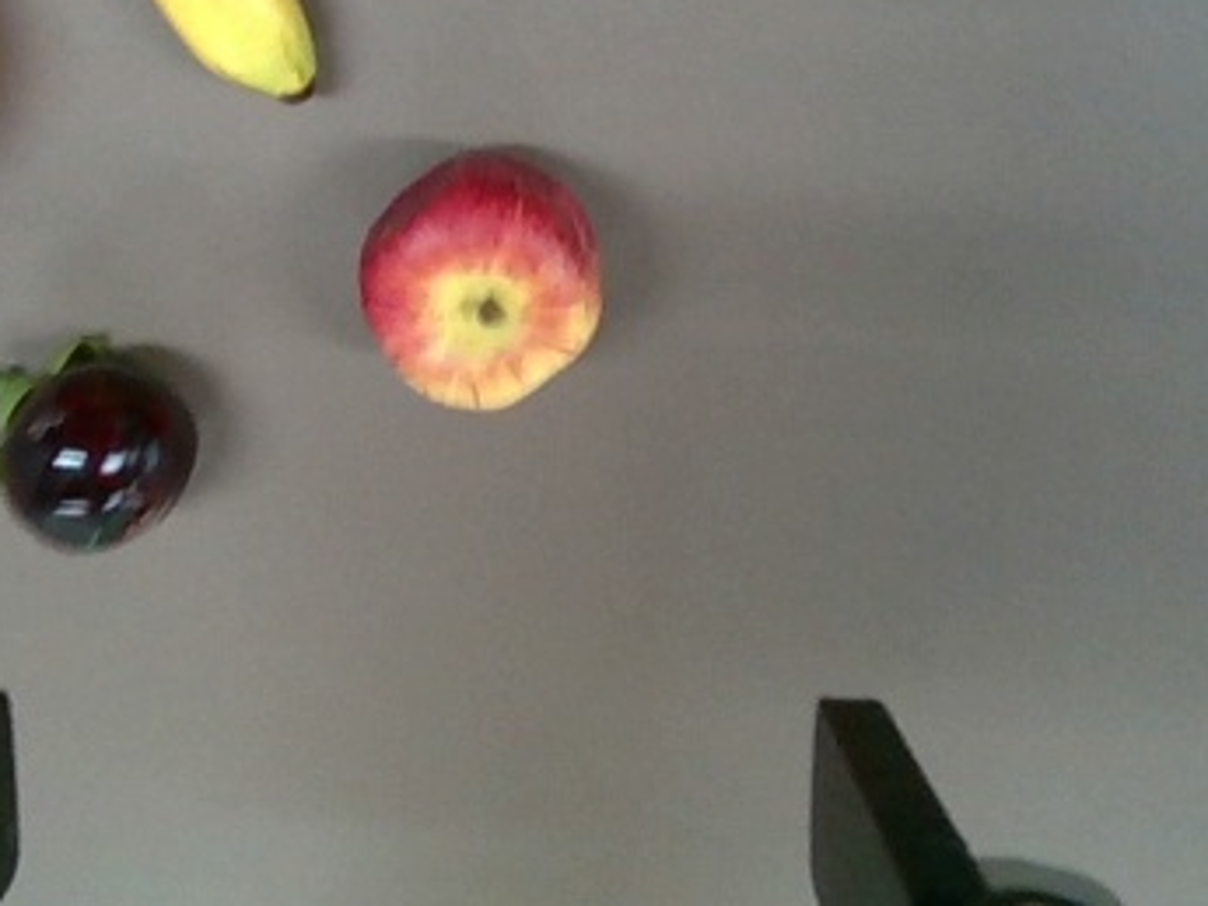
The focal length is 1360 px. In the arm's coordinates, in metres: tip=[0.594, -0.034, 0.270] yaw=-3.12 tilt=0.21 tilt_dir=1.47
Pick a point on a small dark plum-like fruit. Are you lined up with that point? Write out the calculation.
Small dark plum-like fruit: pixel (92, 459)
Going straight down, the gripper lands at: (479, 252)
Error right in the picture ≈ -0.121 m
Error up in the picture ≈ -0.069 m
Picture right, in the arm's axes = (cos(yaw), sin(yaw)) = (cos(-3.12), sin(-3.12)) = (-1.000, -0.022)
Picture up, in the arm's axes = (-sin(yaw), cos(yaw)) = (0.022, -1.000)
Move = error right * picture right + error up * picture up = -0.121 * (-1.000, -0.022) + (-0.069) * (0.022, -1.000) = (0.119, 0.072) m
Goal = tip + move = (0.594, -0.034) + (0.119, 0.072) = (0.713, 0.038) m
Length of the move = sqrt(0.119^2 + 0.072^2) = 0.139 m
Lined up (within 0.02 m)? 0.139 >= 0.02, so no
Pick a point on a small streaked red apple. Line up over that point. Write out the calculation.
Small streaked red apple: pixel (481, 274)
Going straight down, the gripper lands at: (479, 252)
Error right in the picture ≈ 0.001 m
Error up in the picture ≈ -0.006 m
Picture right, in the arm's axes = (cos(yaw), sin(yaw)) = (cos(-3.12), sin(-3.12)) = (-1.000, -0.022)
Picture up, in the arm's axes = (-sin(yaw), cos(yaw)) = (0.022, -1.000)
Move = error right * picture right + error up * picture up = 0.001 * (-1.000, -0.022) + (-0.006) * (0.022, -1.000) = (-0.001, 0.006) m
Goal = tip + move = (0.594, -0.034) + (-0.001, 0.006) = (0.593, -0.028) m
Length of the move = sqrt((-0.001)^2 + 0.006^2) = 0.006 m
Lined up already (within 0.02 m)? 0.006 < 0.02, so yes
